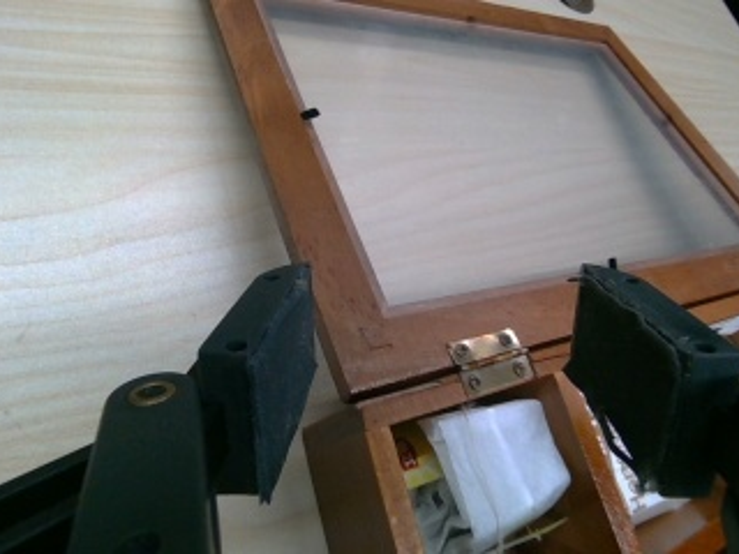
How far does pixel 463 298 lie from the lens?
150mm

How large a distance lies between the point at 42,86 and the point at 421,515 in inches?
7.14

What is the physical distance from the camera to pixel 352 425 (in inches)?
4.86

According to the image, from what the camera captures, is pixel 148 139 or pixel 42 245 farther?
pixel 148 139

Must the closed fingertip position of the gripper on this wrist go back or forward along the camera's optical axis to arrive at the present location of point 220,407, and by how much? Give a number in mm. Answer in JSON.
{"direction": "back", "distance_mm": 42}

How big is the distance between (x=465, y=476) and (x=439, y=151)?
0.510 feet

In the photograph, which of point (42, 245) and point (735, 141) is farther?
point (735, 141)

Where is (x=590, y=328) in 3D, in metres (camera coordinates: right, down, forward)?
(0.041, 0.010, 0.090)

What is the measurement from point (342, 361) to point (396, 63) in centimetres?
17.7

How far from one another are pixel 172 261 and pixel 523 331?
0.11 metres

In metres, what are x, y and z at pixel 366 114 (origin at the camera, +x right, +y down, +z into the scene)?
(-0.001, -0.073, 0.226)

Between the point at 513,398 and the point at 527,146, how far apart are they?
0.524 ft

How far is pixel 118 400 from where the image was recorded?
0.218ft

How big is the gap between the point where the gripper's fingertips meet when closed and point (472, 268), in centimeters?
10.6

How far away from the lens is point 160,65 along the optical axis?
7.67 inches

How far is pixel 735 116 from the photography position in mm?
385

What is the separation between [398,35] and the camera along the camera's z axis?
25.7 centimetres

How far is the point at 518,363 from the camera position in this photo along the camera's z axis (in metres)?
0.14

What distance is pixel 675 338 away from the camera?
0.07 meters

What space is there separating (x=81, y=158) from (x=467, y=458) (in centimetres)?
15.3

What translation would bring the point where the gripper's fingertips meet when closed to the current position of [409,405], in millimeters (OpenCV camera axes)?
(-7, 24, 11)

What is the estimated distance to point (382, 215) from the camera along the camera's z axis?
8.15 inches

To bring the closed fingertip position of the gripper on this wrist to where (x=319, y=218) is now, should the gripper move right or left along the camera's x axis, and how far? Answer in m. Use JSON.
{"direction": "left", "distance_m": 0.032}

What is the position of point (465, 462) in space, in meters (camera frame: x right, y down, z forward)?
(0.025, 0.048, 0.127)

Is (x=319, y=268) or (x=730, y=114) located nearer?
(x=319, y=268)

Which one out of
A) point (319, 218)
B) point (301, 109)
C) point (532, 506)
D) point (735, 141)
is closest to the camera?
point (532, 506)

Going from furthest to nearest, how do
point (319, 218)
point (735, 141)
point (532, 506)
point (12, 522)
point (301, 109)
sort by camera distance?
point (735, 141) → point (301, 109) → point (319, 218) → point (532, 506) → point (12, 522)
